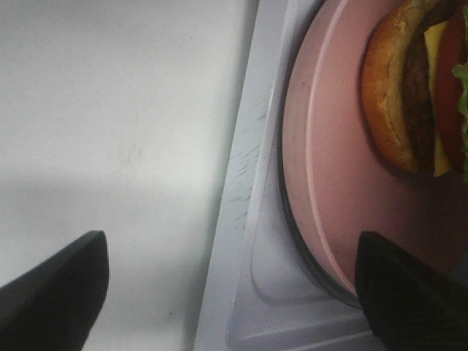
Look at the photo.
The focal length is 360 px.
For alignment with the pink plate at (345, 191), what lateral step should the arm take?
7.0 centimeters to the right to line up with the pink plate.

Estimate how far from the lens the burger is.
That's 19.3 centimeters.

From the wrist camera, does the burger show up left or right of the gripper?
Pretty sure it's right.

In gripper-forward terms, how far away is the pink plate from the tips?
About 10.0 centimeters, forward only.

